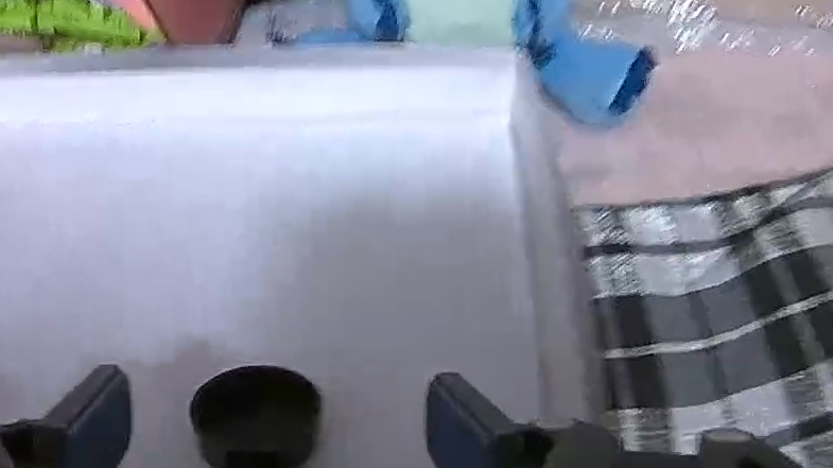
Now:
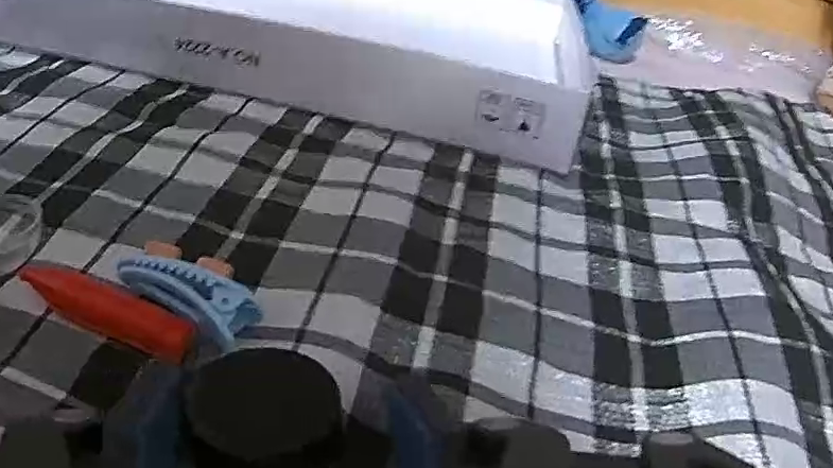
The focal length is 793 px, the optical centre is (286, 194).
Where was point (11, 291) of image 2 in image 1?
out of view
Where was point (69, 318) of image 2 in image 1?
out of view
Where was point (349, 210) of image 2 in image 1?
out of view
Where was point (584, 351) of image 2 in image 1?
out of view
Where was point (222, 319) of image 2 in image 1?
out of view
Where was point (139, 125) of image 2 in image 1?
out of view
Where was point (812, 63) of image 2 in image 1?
out of view
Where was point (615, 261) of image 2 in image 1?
out of view
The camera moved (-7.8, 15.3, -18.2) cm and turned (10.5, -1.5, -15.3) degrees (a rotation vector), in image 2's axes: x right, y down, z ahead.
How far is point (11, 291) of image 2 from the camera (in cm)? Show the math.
Same point in image 1: out of view, so can't triangulate
Depth by eye ≈ 19.5 cm
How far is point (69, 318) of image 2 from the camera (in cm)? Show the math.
Same point in image 1: out of view, so can't triangulate
Depth by eye ≈ 18.9 cm
